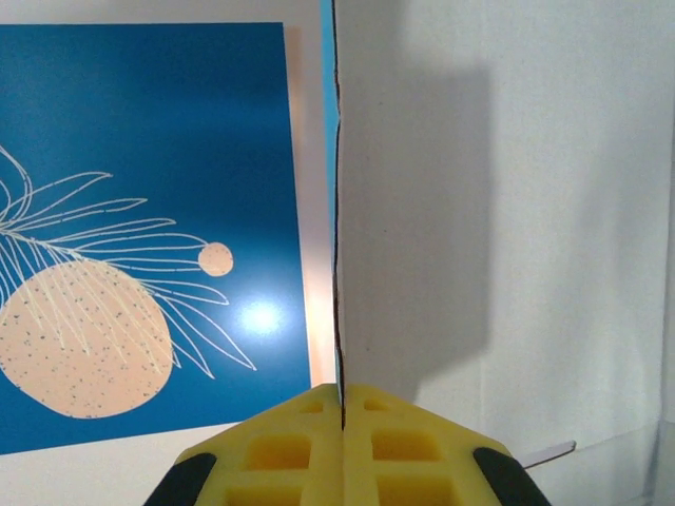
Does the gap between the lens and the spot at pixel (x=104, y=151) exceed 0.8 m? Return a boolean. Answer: false
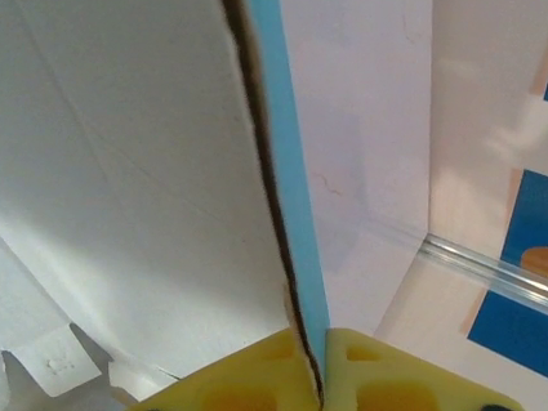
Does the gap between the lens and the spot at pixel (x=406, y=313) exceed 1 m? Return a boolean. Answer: false
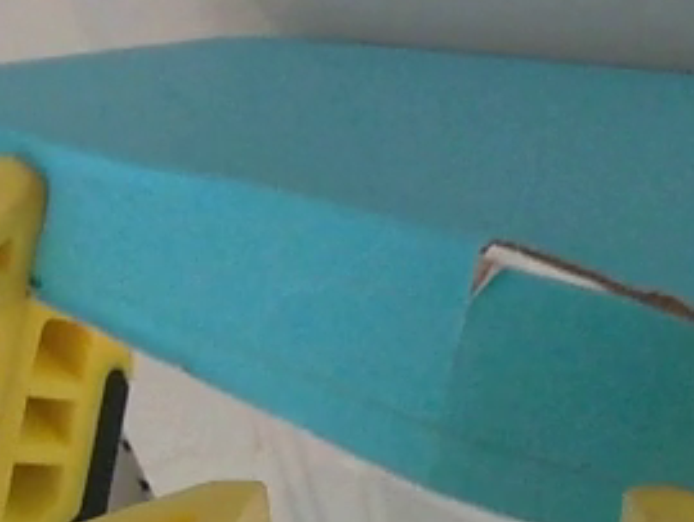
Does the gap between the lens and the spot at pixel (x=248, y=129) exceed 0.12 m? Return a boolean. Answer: true
